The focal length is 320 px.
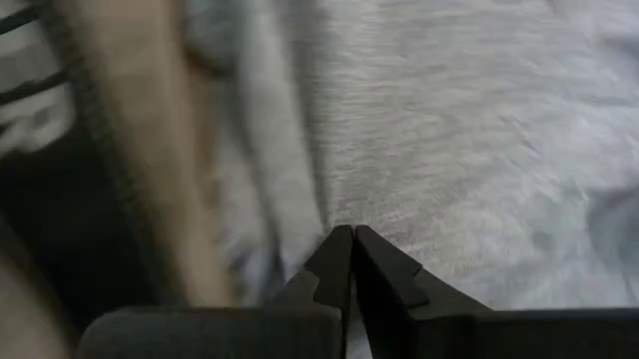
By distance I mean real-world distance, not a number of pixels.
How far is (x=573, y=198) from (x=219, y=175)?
0.14 m

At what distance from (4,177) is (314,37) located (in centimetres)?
10.1

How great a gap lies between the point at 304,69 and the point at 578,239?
0.13 metres

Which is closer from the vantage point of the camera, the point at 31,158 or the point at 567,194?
the point at 31,158

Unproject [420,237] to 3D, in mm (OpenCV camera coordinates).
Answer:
(35, 20, 116)

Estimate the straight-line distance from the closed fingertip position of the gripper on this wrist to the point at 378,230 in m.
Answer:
0.01

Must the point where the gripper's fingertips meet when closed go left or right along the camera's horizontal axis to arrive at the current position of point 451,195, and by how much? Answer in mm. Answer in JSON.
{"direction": "right", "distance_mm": 37}

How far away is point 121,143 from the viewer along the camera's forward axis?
0.326 ft

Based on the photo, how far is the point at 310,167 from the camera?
0.358 feet

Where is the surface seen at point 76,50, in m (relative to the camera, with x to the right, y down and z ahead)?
(-0.073, -0.039, 0.095)

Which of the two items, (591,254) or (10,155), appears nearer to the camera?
(10,155)

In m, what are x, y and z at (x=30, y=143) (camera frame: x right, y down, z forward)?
(-0.085, -0.012, 0.093)

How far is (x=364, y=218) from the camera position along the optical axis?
0.11 m

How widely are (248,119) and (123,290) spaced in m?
0.07

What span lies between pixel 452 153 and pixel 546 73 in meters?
0.05

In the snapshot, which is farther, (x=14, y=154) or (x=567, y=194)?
(x=567, y=194)

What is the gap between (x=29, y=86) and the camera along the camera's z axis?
9.2 centimetres

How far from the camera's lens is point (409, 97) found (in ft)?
0.37

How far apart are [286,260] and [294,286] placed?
0.04 m

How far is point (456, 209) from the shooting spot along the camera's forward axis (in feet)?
0.39

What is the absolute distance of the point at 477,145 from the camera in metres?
0.12

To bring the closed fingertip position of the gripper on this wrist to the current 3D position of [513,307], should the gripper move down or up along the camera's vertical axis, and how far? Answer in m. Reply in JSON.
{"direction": "down", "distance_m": 0.030}

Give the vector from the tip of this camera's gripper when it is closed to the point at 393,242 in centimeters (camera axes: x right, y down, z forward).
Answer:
(1.5, 0.2, 0.5)

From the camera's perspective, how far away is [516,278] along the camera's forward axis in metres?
0.12

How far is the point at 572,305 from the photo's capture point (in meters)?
0.13
